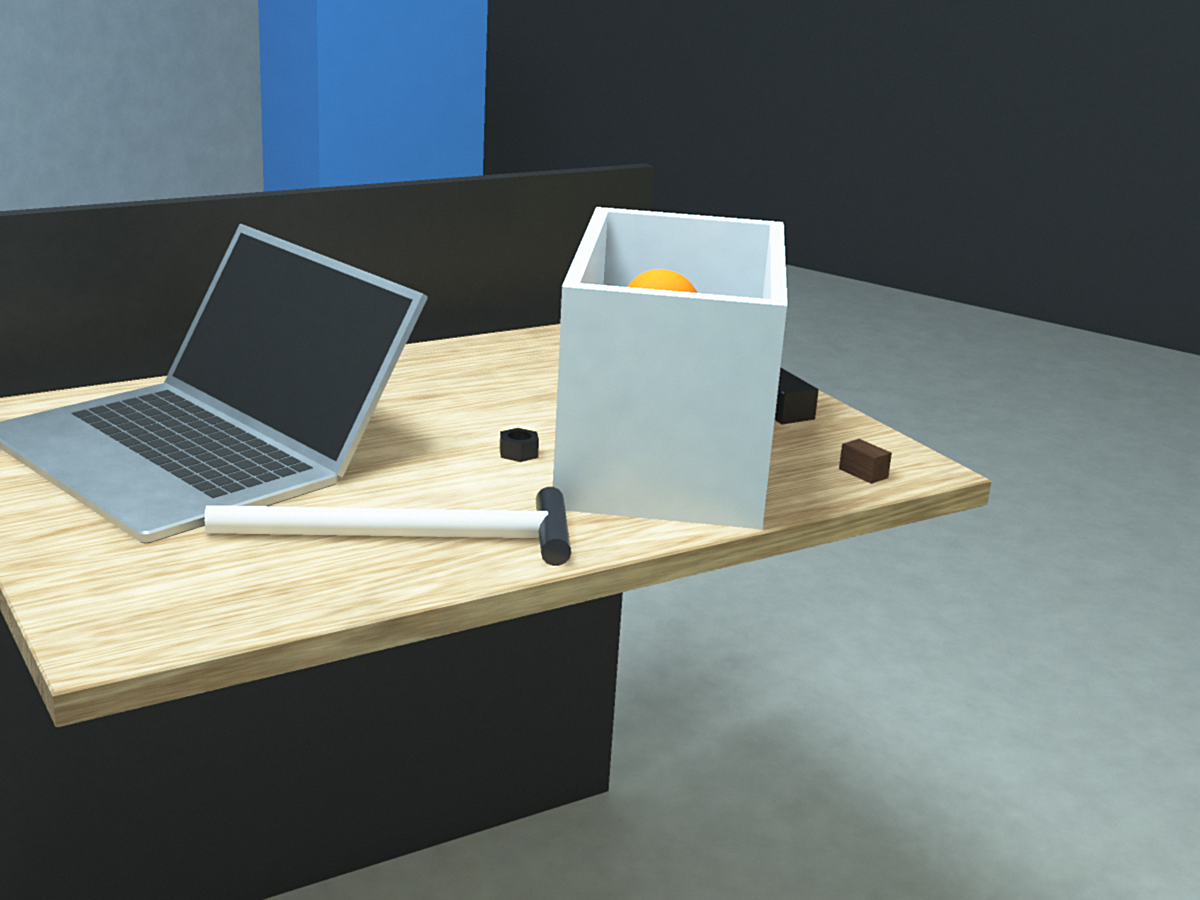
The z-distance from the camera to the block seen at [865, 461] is 5 feet.
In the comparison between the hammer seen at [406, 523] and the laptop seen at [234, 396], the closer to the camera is the hammer.
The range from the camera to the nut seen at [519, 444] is 5 feet.
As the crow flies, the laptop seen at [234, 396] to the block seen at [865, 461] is 2 feet.
